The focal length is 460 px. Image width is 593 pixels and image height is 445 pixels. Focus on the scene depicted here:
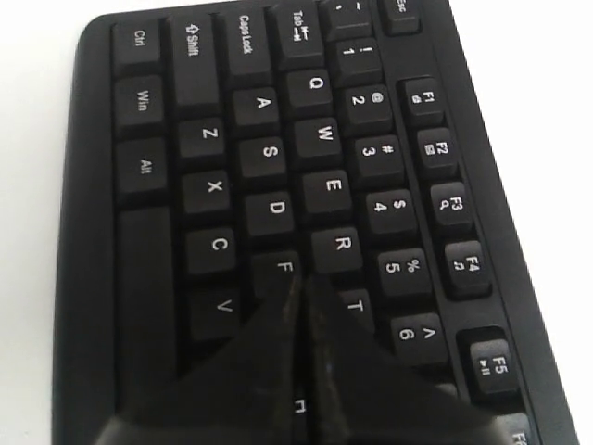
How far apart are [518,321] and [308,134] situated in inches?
3.39

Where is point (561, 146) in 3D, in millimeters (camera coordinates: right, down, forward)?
(98, -21, 171)

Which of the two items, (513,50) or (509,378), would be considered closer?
(509,378)

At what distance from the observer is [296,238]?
14.4cm

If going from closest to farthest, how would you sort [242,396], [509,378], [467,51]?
[242,396] → [509,378] → [467,51]

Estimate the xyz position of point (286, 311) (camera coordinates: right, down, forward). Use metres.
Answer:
(-0.002, 0.022, 0.094)

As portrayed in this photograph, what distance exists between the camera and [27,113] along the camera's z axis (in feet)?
0.56

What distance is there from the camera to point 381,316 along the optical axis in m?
0.14

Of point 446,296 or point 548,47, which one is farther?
point 548,47

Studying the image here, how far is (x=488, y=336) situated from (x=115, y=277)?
113mm

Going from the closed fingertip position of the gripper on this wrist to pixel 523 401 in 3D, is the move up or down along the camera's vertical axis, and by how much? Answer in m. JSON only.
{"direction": "down", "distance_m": 0.022}

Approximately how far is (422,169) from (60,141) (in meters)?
0.13

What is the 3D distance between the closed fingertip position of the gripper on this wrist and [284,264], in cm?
2.5

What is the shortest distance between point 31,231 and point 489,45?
184 millimetres

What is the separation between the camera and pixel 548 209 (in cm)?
16.5

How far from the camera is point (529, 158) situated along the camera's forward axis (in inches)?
6.68

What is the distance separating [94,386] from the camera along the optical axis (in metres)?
0.13

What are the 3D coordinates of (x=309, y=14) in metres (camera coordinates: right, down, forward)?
(0.005, -0.068, 0.167)

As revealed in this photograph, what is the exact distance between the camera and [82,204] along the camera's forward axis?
0.15m

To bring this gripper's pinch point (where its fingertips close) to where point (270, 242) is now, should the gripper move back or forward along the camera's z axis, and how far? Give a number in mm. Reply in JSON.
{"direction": "forward", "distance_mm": 23}

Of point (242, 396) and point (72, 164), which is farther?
point (72, 164)

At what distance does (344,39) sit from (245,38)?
0.117ft

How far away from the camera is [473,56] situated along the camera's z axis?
0.596 feet

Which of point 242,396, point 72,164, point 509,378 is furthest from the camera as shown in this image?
point 72,164

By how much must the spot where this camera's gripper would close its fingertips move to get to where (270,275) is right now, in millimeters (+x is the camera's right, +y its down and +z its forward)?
(-9, -12, 18)

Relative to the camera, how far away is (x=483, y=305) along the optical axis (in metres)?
0.14

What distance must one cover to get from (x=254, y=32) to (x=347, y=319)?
0.11 metres
